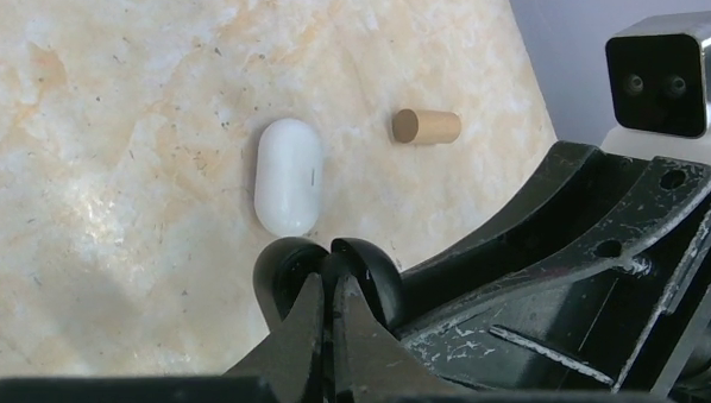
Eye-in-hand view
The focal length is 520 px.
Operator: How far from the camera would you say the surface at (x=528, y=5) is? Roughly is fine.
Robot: 54 cm.
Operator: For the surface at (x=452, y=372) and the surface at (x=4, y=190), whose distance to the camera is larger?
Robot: The surface at (x=4, y=190).
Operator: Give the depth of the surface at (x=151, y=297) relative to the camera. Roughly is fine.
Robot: 24 cm.
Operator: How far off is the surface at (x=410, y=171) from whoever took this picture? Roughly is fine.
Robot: 38 cm.
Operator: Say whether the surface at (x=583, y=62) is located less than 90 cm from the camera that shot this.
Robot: Yes.
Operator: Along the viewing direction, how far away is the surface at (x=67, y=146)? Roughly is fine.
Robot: 22 cm.
